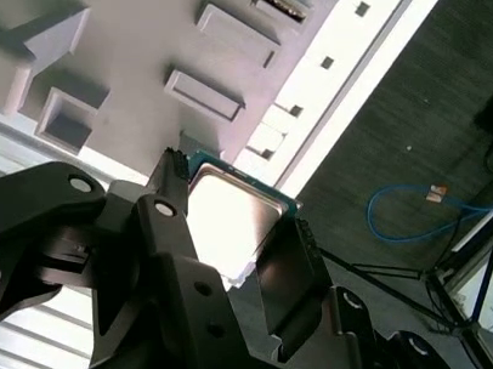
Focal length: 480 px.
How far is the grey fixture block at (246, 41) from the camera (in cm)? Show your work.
Actual size ≈ 5.5 cm
Endpoints: (200, 14), (272, 57)
Size in the image = sqrt((272 - 200)^2 + (57 - 14)^2) = 84 px
Distance from the camera = focal length * actual size / size in the image = 480 * 5.5 / 84 = 31.4 cm
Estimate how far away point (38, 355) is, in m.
0.50
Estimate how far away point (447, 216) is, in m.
1.36
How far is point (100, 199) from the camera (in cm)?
10.7
